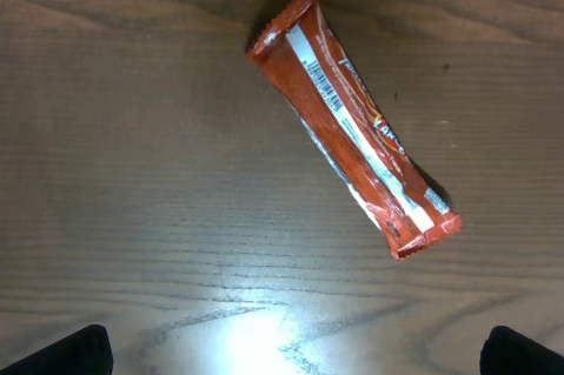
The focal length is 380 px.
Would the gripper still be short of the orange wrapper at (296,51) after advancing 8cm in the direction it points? yes
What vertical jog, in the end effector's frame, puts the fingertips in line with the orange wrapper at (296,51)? up 5.9cm
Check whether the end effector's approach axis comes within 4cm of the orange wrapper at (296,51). no
